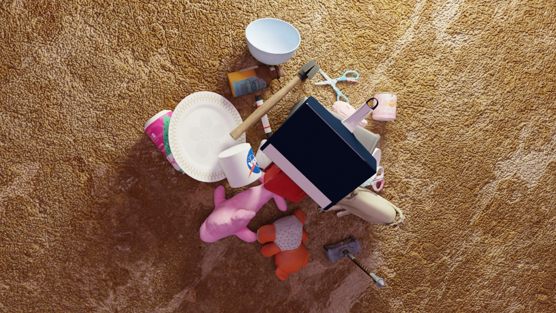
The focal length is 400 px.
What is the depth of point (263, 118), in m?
1.14
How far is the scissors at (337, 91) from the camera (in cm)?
117.8
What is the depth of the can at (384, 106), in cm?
116.9
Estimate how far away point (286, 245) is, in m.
1.08
